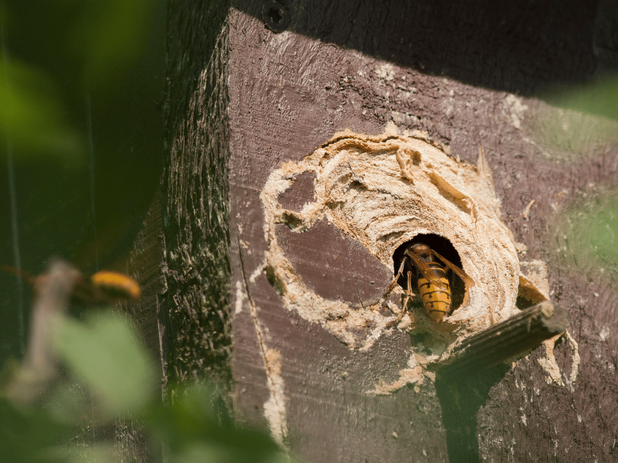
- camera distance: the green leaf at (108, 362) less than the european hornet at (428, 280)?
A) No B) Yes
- B
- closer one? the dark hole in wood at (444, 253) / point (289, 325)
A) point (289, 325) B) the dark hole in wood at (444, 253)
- A
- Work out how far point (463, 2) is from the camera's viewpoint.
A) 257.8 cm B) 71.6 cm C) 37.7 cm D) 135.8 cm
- C
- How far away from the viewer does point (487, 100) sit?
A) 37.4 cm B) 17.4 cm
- A
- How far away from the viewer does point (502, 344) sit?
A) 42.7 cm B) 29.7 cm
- B
